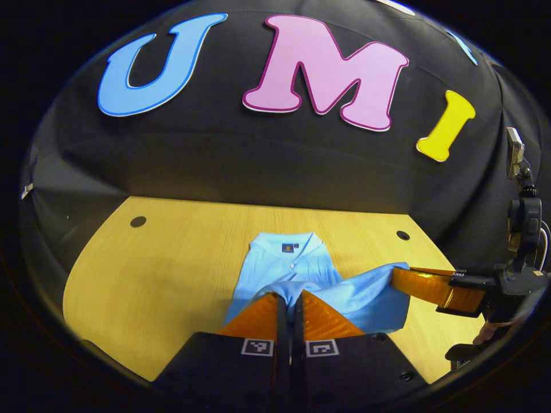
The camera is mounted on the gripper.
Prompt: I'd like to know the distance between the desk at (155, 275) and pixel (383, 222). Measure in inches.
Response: It comes to 25.9 inches.

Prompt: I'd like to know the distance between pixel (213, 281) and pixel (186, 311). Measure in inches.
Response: It comes to 3.4 inches.

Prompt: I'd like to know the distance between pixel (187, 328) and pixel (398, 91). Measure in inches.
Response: It comes to 26.8 inches.

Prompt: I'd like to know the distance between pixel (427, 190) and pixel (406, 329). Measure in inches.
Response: It comes to 20.8 inches.

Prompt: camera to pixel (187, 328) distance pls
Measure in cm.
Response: It's 20.7 centimeters away.

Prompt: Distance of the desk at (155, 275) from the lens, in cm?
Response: The depth is 28.5 centimeters.

